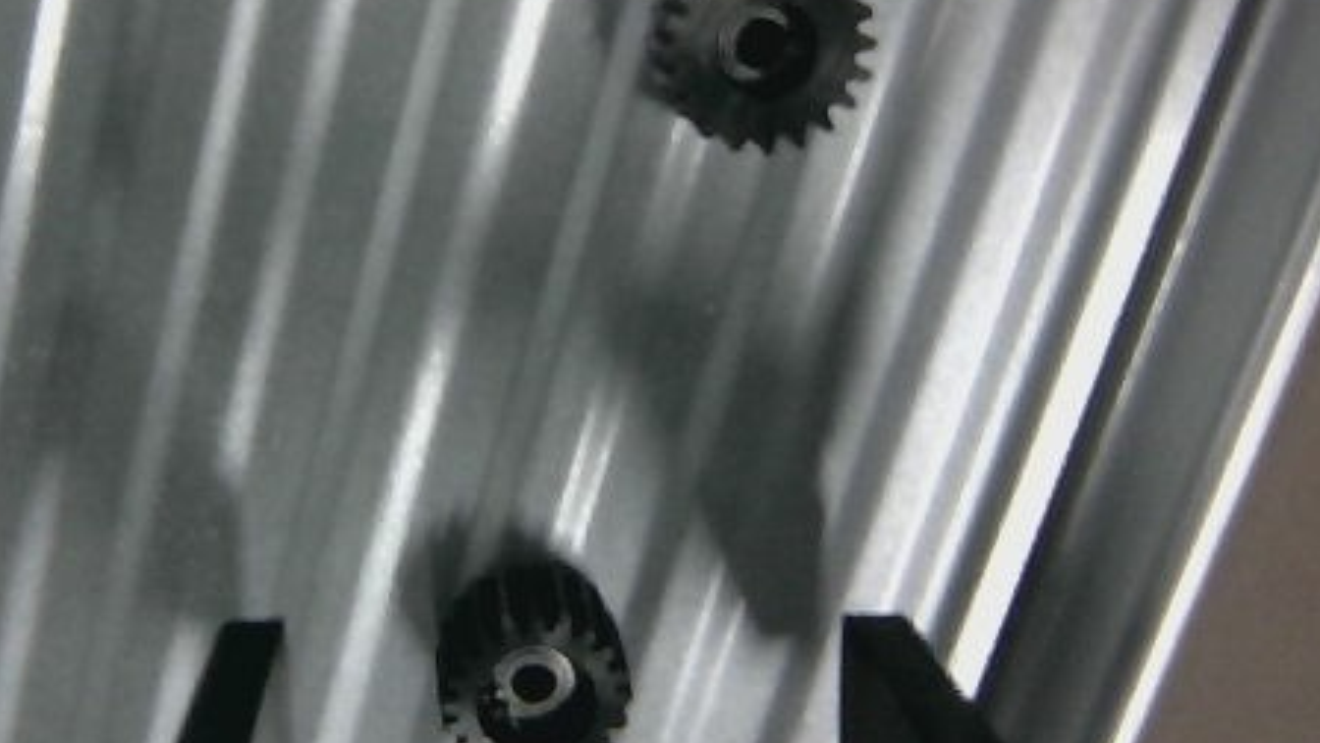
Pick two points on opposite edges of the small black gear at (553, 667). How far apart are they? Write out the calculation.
Real size ≈ 2.1 cm
Edges: (440, 687), (623, 656)
Size in pixels = √((623 - 440)² + (687 - 656)²) = 186 px
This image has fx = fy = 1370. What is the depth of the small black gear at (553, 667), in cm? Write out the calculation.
Distance = focal length · real size / size in pixels = 1370 · 2.1 / 186 = 15.5 cm
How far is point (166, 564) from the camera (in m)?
0.162
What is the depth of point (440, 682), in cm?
15.5
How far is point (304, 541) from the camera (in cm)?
16.1
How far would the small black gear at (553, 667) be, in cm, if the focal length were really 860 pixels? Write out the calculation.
Distance = focal length · real size / size in pixels = 860 · 2.1 / 186 = 9.7 cm
